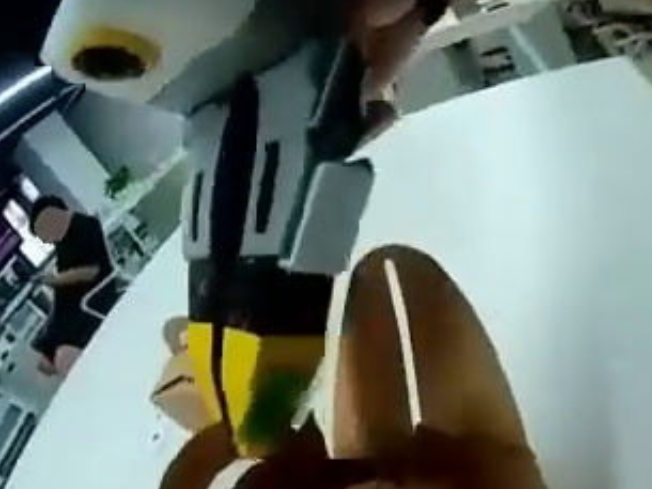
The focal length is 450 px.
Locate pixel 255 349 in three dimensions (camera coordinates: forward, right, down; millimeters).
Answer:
(125, -20, 29)

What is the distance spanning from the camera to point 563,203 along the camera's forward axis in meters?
0.38

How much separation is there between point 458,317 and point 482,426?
0.134ft

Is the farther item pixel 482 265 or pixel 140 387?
pixel 140 387

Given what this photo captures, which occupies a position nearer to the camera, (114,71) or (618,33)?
(114,71)

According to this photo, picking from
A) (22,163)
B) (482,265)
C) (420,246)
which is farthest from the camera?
(22,163)

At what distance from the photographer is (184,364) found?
1.145ft

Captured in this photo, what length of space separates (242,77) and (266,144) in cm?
2.7

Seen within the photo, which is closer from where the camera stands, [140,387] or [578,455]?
[578,455]

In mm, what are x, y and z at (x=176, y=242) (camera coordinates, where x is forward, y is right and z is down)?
(1115, -380, -18)

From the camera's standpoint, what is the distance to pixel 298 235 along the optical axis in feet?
0.39

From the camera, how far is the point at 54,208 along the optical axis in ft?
6.95

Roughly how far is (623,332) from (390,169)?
0.47 meters

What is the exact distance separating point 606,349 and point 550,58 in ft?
8.38

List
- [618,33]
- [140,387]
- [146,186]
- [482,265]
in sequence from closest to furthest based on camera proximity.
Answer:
[482,265] < [140,387] < [618,33] < [146,186]

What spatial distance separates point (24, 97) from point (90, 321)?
3.76 metres

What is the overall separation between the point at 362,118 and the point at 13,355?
3.13 meters

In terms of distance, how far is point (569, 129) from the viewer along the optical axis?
1.621ft

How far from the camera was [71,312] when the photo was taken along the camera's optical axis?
2127 mm

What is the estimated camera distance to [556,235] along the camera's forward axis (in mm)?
355

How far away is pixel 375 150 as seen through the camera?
2.558ft

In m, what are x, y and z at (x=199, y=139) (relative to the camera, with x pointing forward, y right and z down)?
(0.167, -0.048, -0.042)

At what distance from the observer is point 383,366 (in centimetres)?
15.6
